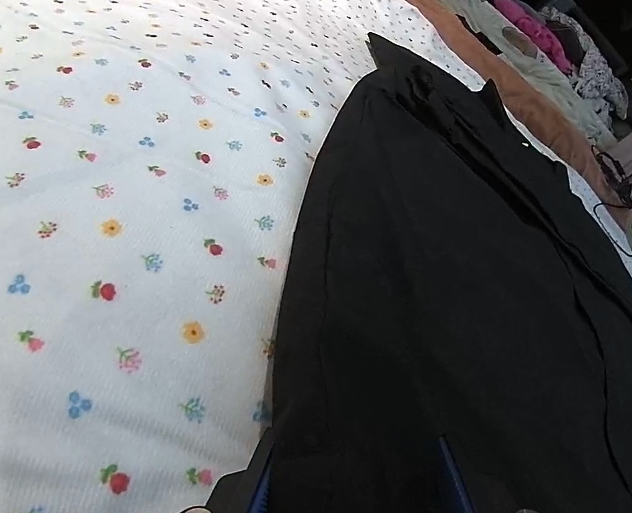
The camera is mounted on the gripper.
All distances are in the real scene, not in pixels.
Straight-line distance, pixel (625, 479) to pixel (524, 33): 1.772 m.
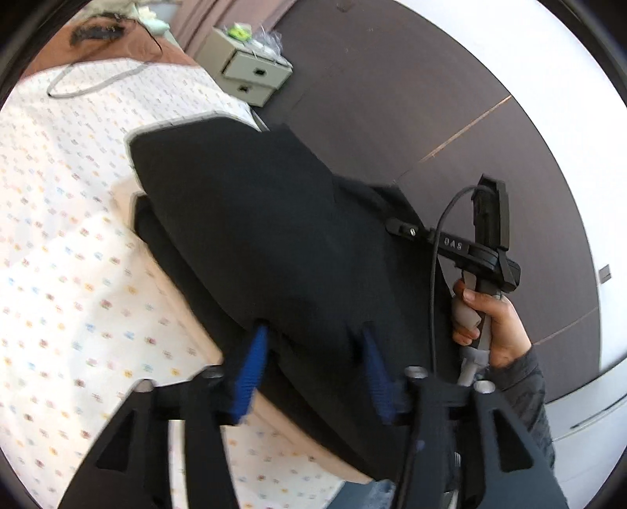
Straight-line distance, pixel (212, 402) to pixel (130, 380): 0.092 m.
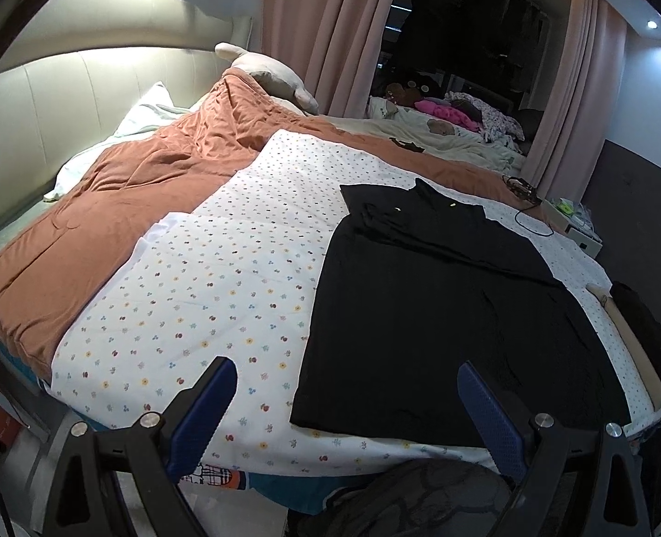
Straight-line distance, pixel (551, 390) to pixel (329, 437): 0.297 m.
